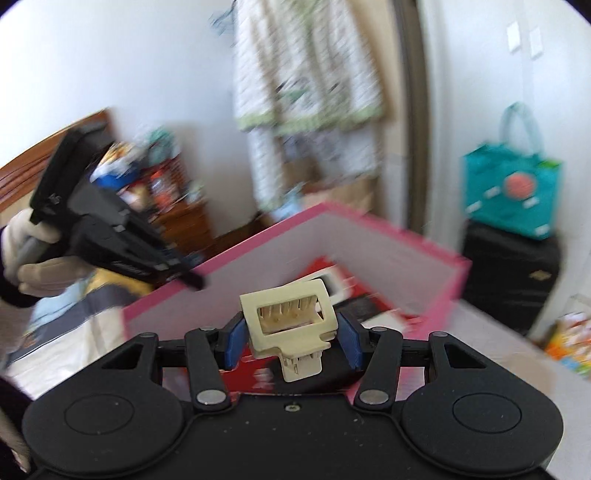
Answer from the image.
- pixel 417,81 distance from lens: 789 mm.
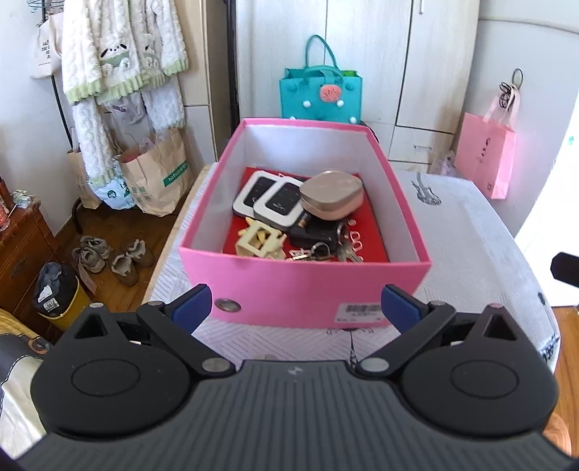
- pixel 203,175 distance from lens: 474 mm.
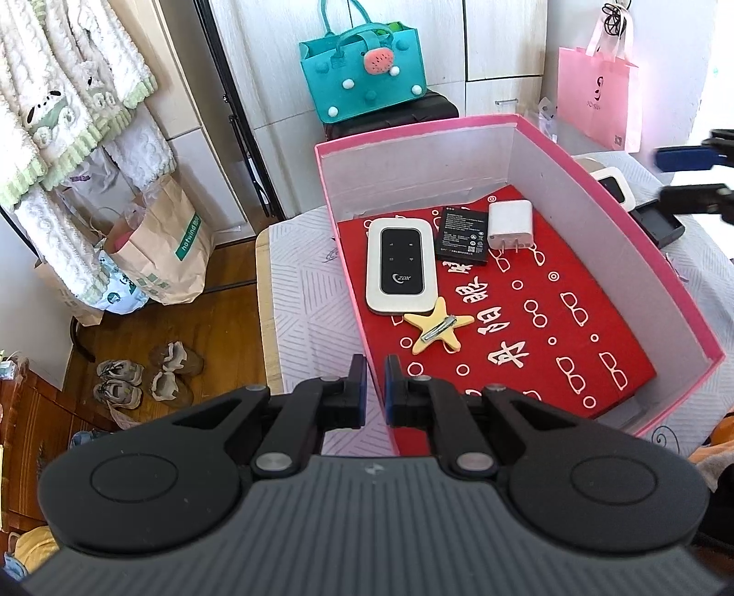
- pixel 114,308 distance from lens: 926 mm.
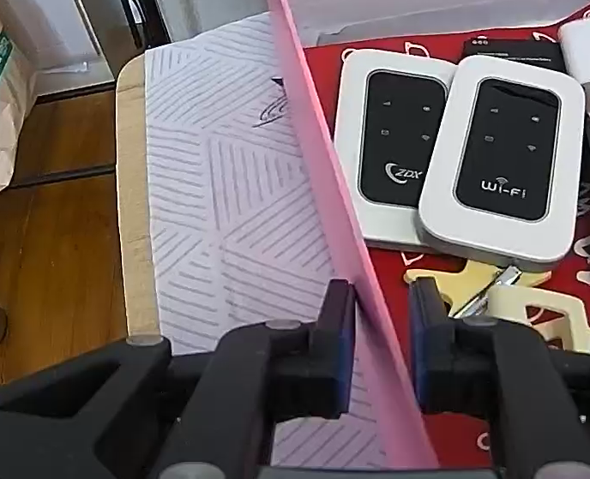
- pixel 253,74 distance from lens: 321 mm.
